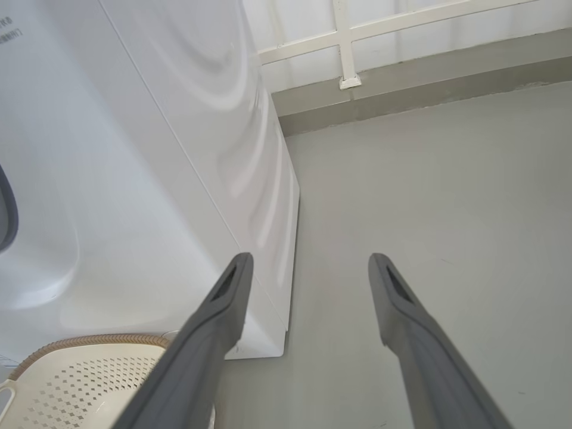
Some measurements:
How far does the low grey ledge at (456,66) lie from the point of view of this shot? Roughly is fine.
94 cm
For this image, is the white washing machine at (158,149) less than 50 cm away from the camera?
yes
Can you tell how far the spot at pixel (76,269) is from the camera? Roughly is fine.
31 cm
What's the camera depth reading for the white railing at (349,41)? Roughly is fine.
95 cm
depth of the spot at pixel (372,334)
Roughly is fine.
44 cm
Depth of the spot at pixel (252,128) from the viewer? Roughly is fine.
46 cm
